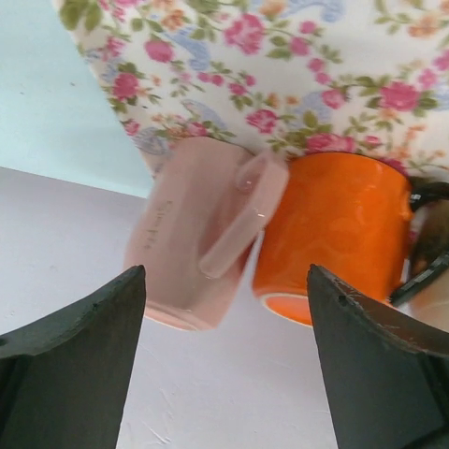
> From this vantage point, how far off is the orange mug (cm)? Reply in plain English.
The orange mug has a depth from the camera of 19.6 cm.
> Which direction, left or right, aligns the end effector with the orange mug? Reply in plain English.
The orange mug lies to the gripper's right.
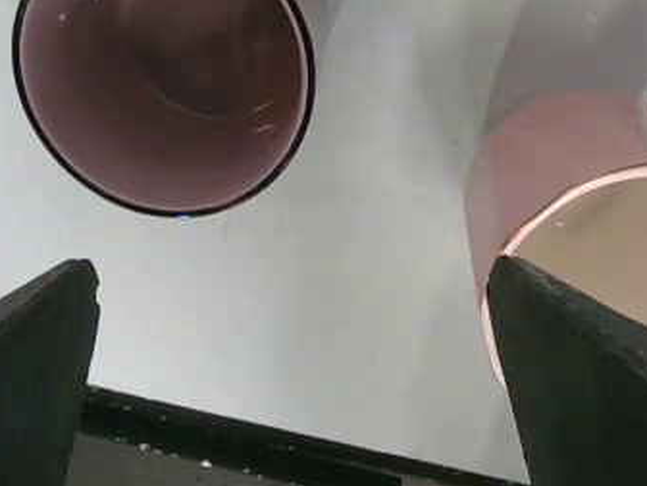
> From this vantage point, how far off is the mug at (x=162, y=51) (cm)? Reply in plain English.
The mug at (x=162, y=51) has a depth from the camera of 29.4 cm.
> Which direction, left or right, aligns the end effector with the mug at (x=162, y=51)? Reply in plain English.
The mug at (x=162, y=51) lies to the gripper's left.
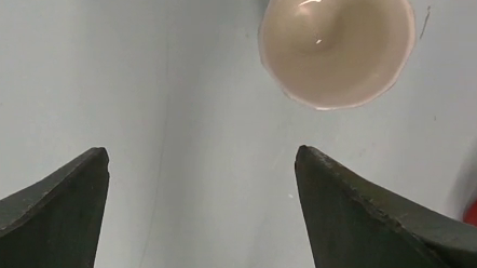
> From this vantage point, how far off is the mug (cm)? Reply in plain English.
The mug has a depth from the camera of 32.2 cm.
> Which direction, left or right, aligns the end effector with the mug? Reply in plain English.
The mug lies to the gripper's right.
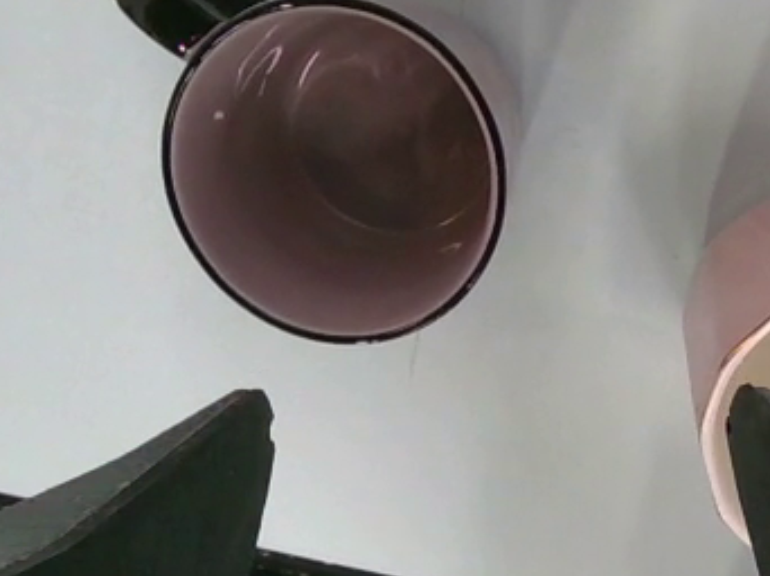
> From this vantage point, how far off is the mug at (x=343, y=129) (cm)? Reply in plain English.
The mug at (x=343, y=129) has a depth from the camera of 29.8 cm.
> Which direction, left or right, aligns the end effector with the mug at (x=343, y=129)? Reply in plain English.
The mug at (x=343, y=129) lies to the gripper's left.
